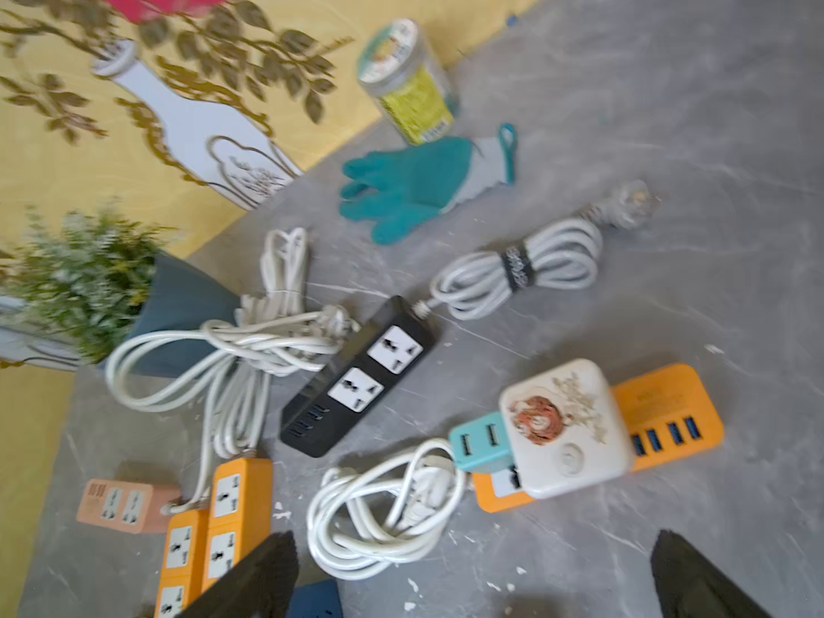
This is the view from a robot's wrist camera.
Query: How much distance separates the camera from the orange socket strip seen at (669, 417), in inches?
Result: ~8.9 inches
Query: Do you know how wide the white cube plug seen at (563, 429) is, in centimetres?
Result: ~6.1 centimetres
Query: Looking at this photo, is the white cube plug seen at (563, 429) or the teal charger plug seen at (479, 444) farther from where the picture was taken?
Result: the teal charger plug
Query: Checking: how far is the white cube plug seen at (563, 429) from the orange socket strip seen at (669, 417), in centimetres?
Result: ~7.4 centimetres
